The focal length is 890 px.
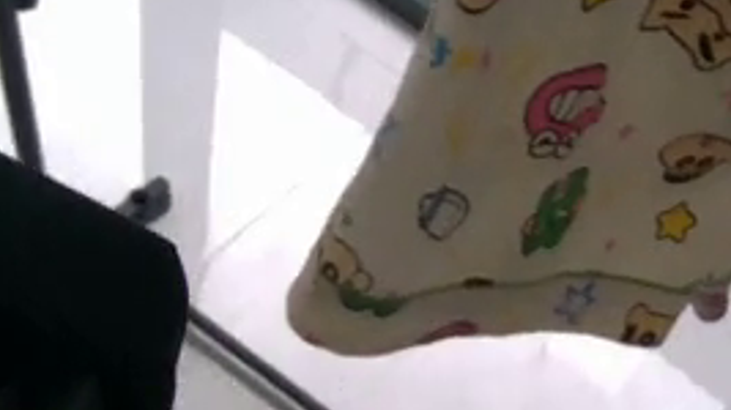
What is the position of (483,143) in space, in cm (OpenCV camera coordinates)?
(5.0, -2.5, 37.1)

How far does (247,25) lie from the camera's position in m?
1.670

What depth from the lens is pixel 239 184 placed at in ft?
4.869

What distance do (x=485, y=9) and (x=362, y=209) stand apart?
110 millimetres

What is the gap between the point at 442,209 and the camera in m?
0.395

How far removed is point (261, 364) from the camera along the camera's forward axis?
124.2cm

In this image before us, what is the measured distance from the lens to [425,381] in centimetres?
130.6

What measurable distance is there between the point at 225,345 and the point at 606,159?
917 mm

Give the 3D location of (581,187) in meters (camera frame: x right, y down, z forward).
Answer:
(0.105, -0.009, 0.420)

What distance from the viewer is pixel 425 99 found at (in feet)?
1.127

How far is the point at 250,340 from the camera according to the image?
1301mm

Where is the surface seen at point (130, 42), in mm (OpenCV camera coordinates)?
(-396, -276, 1608)

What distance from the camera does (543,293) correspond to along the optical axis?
47.9cm

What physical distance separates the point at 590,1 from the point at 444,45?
2.27 inches

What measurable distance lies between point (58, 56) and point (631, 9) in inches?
53.99

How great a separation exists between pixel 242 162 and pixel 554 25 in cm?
120.4

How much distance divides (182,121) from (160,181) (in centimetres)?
17.5

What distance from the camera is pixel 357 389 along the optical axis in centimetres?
127.3
